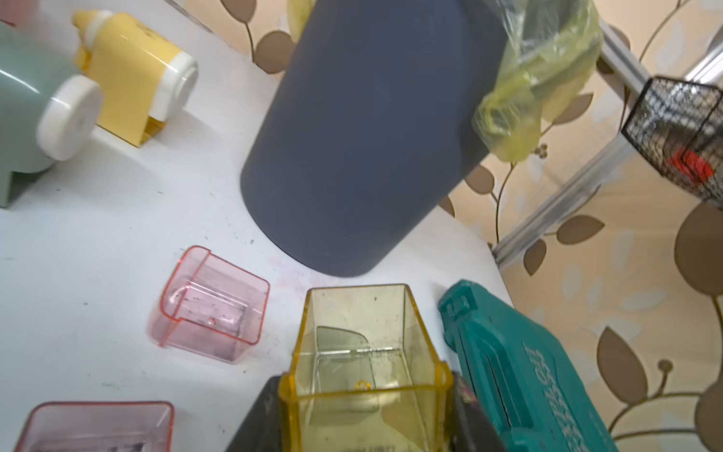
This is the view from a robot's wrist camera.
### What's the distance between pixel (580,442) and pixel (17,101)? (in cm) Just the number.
44.8

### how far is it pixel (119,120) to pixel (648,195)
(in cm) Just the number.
72.3

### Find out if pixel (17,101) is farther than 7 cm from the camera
yep

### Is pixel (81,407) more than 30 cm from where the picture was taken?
nope

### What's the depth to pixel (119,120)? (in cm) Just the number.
28.0

